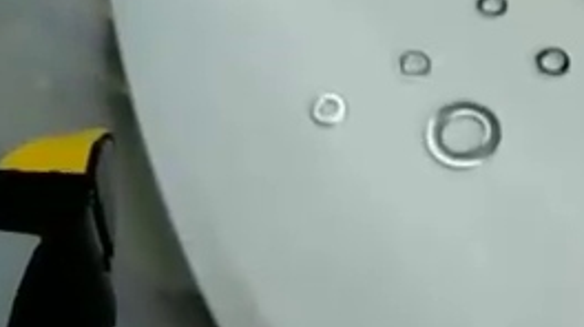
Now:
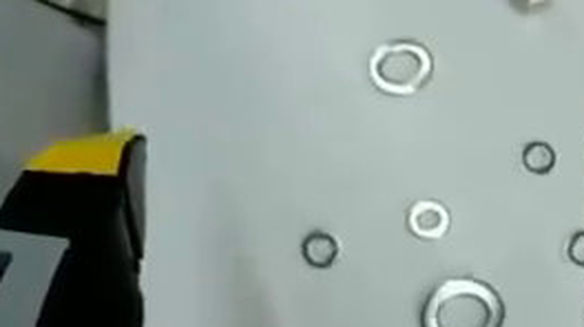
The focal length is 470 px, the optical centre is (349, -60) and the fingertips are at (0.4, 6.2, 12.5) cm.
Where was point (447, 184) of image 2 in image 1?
[423, 37]
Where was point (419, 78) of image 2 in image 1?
out of view
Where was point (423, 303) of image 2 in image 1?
[425, 130]
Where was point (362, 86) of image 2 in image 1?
out of view
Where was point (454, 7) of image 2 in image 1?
out of view
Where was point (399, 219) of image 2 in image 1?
[390, 69]
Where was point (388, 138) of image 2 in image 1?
[366, 15]
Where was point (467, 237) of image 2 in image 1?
[452, 72]
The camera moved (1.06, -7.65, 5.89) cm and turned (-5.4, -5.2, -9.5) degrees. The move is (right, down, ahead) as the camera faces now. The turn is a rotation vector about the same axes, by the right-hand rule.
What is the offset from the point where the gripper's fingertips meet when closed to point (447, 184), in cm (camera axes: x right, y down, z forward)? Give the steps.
Match in image 1: (423, 37)
Lens distortion: too large to triangulate
Estimated depth ≈ 19.5 cm
Right of the camera ≈ 4.6 cm
Down from the camera ≈ 11.4 cm
Offset = (right, down, depth) - fingertips = (4.6, 11.4, 19.5) - (0.4, 6.2, 12.5) = (4.2, 5.2, 7.0) cm
Would the fingertips close on that exact spot? no
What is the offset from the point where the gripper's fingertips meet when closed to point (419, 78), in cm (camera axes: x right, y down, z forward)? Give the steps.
Match in image 1: out of view, so can't triangulate
Estimated depth ≈ 24.4 cm
Right of the camera ≈ 3.8 cm
Down from the camera ≈ 7.4 cm
Offset = (right, down, depth) - fingertips = (3.8, 7.4, 24.4) - (0.4, 6.2, 12.5) = (3.4, 1.2, 11.9) cm
Would the fingertips close on that exact spot? no
